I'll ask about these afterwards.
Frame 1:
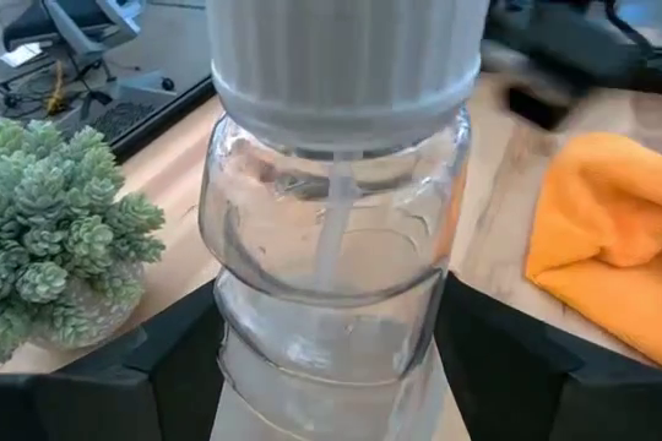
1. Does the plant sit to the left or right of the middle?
left
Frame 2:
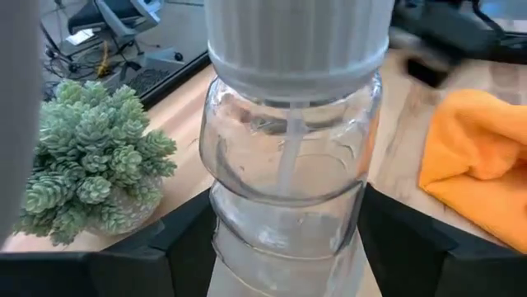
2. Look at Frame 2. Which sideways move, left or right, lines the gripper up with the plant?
left
